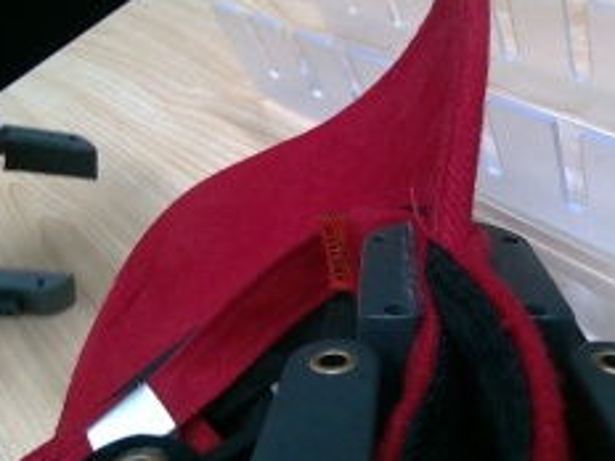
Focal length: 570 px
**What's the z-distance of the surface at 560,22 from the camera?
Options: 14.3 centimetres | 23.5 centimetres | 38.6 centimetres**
23.5 centimetres

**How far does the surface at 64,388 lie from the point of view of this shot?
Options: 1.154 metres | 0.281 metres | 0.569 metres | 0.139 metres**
0.281 metres

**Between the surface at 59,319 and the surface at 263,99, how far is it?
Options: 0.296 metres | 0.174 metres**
0.174 metres

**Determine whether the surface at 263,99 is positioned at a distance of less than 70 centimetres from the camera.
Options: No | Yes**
Yes

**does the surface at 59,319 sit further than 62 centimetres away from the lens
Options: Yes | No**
No

